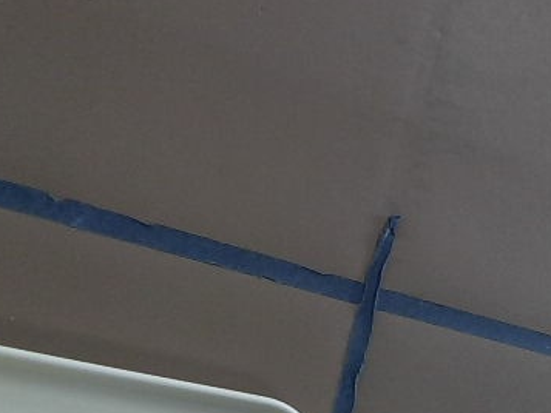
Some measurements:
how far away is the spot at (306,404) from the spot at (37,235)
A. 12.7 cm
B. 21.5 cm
A. 12.7 cm
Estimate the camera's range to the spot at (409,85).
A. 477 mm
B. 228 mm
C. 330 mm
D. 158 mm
C. 330 mm
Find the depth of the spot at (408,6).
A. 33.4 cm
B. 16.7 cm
A. 33.4 cm
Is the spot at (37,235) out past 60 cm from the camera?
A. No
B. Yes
A. No
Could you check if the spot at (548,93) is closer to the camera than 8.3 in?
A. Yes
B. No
B. No
